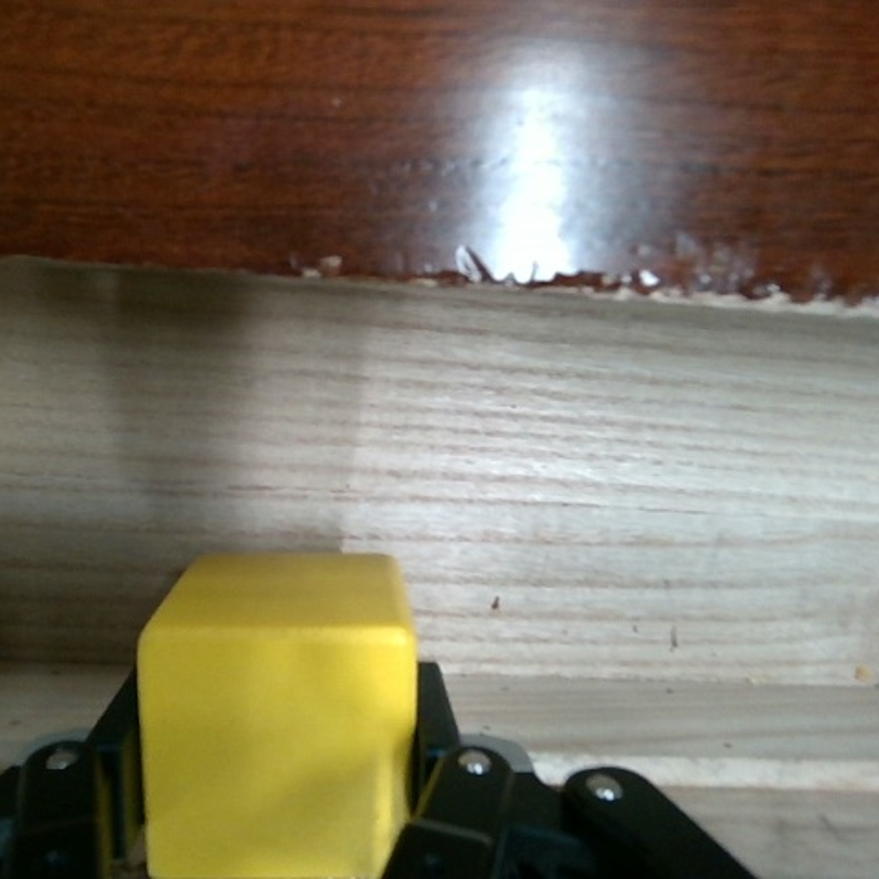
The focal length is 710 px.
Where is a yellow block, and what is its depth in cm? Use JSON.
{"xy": [275, 658], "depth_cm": 12.7}
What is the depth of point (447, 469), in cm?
20.5
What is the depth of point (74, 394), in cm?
19.6
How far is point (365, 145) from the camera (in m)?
0.11
